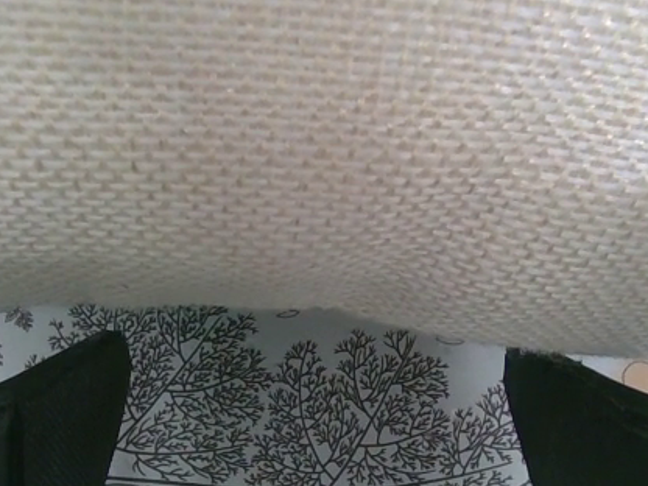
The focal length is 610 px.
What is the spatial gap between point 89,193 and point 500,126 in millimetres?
45

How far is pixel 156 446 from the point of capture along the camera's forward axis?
15.6 centimetres

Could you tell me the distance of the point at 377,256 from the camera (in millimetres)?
76

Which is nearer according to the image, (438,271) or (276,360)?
(438,271)

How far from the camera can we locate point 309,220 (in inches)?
2.80

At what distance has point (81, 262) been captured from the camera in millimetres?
74

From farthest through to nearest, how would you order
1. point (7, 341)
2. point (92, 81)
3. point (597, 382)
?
point (7, 341), point (597, 382), point (92, 81)

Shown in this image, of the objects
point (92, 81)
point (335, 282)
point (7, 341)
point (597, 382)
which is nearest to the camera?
point (92, 81)

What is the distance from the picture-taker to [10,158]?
64 millimetres

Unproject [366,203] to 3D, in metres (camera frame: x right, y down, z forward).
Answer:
(0.005, -0.004, 0.070)

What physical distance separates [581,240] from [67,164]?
6.0 centimetres

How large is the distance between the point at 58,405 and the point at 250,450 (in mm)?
65

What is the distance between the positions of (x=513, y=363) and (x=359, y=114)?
0.316 feet

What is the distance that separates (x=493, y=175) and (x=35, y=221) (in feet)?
0.17

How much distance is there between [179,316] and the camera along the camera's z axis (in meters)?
0.17

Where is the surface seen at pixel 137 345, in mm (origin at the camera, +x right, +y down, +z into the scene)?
(-51, 28, 163)

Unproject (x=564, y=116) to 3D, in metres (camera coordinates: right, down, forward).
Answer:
(0.026, -0.013, 0.066)

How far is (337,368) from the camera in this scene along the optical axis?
0.546 feet

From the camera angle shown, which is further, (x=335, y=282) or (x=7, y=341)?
(x=7, y=341)

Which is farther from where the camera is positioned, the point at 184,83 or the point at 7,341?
the point at 7,341

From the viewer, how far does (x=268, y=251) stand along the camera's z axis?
0.243ft

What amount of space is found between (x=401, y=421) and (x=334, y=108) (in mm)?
120

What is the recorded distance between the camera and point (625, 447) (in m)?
0.09
